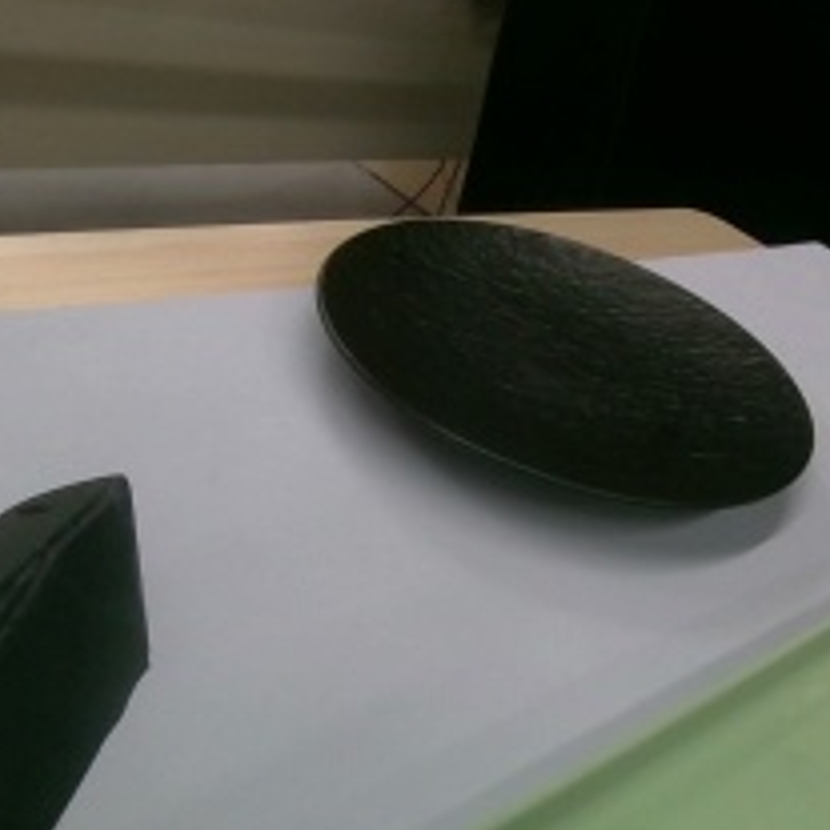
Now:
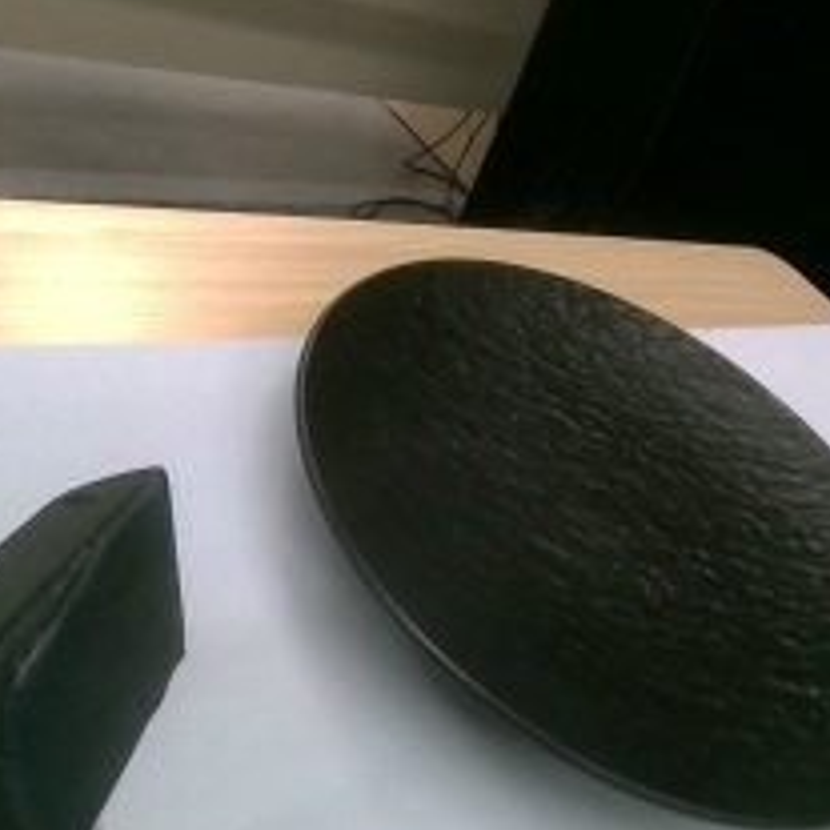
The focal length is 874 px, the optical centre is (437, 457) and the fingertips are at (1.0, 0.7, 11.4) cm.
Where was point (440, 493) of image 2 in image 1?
[426, 359]
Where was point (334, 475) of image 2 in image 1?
[354, 345]
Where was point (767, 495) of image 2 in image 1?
[678, 351]
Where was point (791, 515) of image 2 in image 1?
[697, 362]
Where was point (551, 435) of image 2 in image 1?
[506, 326]
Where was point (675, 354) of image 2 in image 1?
[601, 269]
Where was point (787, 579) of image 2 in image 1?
[694, 399]
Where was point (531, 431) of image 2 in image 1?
[490, 324]
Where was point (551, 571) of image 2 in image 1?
[510, 400]
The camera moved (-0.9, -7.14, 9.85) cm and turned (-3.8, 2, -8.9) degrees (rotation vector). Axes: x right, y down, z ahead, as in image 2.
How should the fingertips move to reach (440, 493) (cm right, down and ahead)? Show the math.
In image 1: (426, 359)
Lens distortion: small
Corrected for the turn = (426, 359) rotated by (3.8, -2, 8.9) degrees = (415, 297)
Disparity in y = 297 - 493 = -196 px
Pixels from centre = 297 - 457 = -160 px
Depth = (focal length * move down - pixels from centre * move ahead) / disparity = (874 * (-7.14) - (-160) * 9.85) / (-196) = (-6240.36 - (-1576)) / (-196) = -4664.36 / (-196) = 23.8 cm
Right of the camera = (x - centre x) * depth / focal length = (440 - 437) * 23.8 / 874 = 0.1 cm
Down from the camera = (y - centre y) * depth / focal length = (493 - 457) * 23.8 / 874 = 1.0 cm
Offset = (right, down, depth) - fingertips = (0.1, 1.0, 23.8) - (1.0, 0.7, 11.4) = (-0.9, 0.3, 12.4) cm
Is that point where the fingertips would close? no
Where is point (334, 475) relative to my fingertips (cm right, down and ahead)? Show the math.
In image 1: (354, 345)
Lens distortion: small
Corrected for the turn = (354, 345) rotated by (3.8, -2, 8.9) degrees = (345, 271)
Disparity in y = 271 - 475 = -204 px
Pixels from centre = 271 - 457 = -186 px
Depth = (focal length * move down - pixels from centre * move ahead) / disparity = (874 * (-7.14) - (-186) * 9.85) / (-204) = (-6240.36 - (-1832.1)) / (-204) = -4408.26 / (-204) = 21.6 cm
Right of the camera = (x - centre x) * depth / focal length = (334 - 437) * 21.6 / 874 = -2.5 cm
Down from the camera = (y - centre y) * depth / focal length = (475 - 457) * 21.6 / 874 = 0.4 cm
Offset = (right, down, depth) - fingertips = (-2.5, 0.4, 21.6) - (1.0, 0.7, 11.4) = (-3.5, -0.3, 10.2) cm
Is that point where the fingertips would close? no
